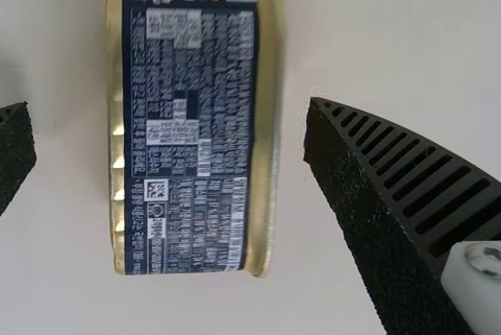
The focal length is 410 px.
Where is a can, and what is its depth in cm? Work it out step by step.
Location: (195, 54)
Edges: (108, 132), (278, 129)
Size in pixels = √((278 - 108)² + (132 - 129)²) = 170 px
Real size ≈ 5.1 cm
Depth = focal length · real size / size in pixels = 410 · 5.1 / 170 = 12.3 cm
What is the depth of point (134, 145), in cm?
11.9
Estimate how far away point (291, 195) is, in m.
0.197
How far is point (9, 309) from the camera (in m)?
0.182
